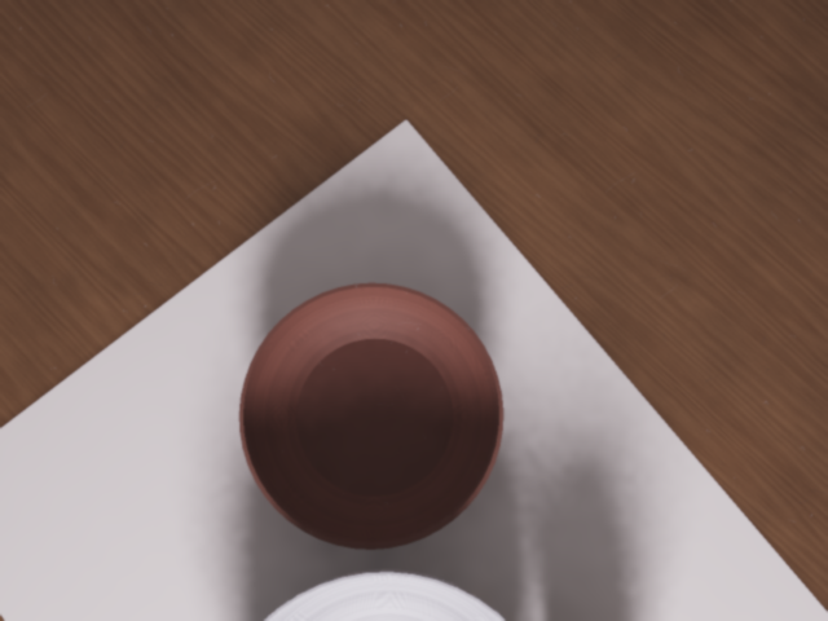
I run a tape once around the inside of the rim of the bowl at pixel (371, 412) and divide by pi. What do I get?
4.5 inches.

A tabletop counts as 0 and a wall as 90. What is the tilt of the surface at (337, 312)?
57°.

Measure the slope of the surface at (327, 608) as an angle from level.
47°.

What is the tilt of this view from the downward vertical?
10°.

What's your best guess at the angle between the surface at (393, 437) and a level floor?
0°.

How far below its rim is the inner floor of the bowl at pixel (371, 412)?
1.3 inches.

